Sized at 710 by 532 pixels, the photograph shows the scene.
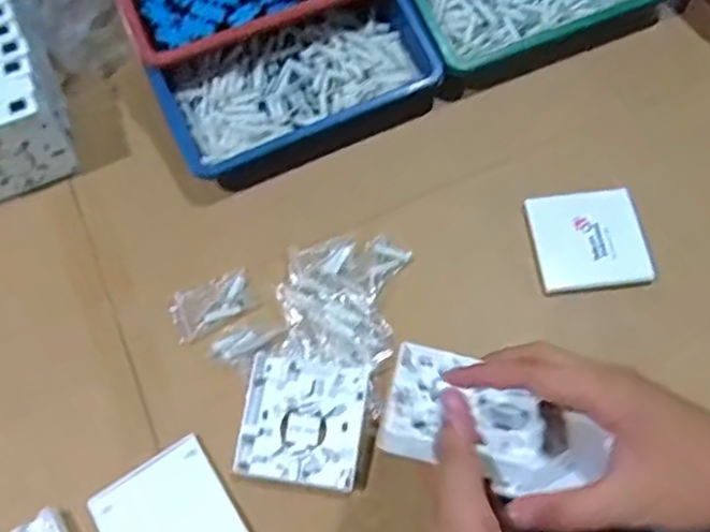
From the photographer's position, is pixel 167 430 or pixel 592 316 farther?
pixel 592 316

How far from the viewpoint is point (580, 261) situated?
0.536 meters

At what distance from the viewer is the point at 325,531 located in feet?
1.530

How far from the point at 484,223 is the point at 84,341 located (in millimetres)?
431

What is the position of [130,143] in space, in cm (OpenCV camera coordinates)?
(-20.3, -11.1, 61.5)

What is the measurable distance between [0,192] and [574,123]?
0.551 metres

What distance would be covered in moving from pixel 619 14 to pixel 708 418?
0.418m

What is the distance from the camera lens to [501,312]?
29.76 inches

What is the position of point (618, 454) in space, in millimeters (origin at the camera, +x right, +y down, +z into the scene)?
(136, 97, 351)

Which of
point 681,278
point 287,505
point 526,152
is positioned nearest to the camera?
point 287,505

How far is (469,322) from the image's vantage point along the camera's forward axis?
758 millimetres

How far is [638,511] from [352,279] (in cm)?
27.0

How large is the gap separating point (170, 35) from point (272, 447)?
0.358m

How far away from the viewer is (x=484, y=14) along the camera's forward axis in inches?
24.68

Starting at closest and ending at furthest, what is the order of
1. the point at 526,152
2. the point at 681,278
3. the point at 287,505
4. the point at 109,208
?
the point at 287,505 < the point at 109,208 < the point at 681,278 < the point at 526,152

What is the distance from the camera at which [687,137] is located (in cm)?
64.0

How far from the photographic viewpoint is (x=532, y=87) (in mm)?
717

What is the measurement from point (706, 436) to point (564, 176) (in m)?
0.409

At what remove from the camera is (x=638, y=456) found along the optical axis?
0.348 meters

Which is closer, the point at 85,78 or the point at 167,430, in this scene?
the point at 167,430

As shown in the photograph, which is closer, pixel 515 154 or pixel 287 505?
pixel 287 505

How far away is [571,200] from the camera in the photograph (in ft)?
1.828

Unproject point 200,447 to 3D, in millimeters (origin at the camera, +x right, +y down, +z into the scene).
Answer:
(-112, 132, 495)
